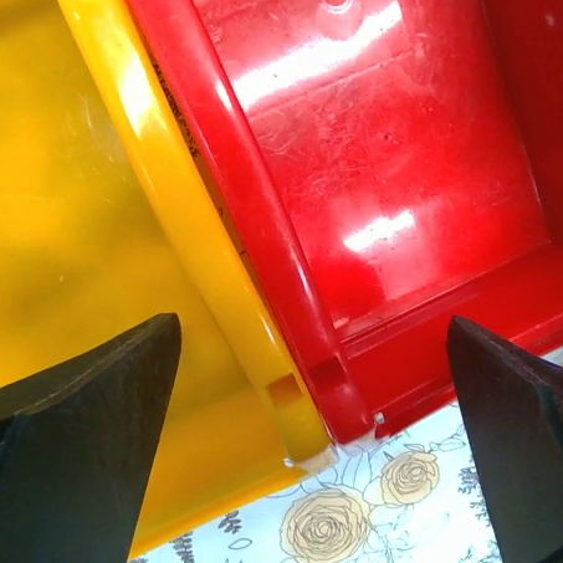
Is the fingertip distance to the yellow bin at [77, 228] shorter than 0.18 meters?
yes
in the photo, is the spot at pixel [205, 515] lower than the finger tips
yes
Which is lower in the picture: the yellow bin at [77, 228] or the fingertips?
the fingertips
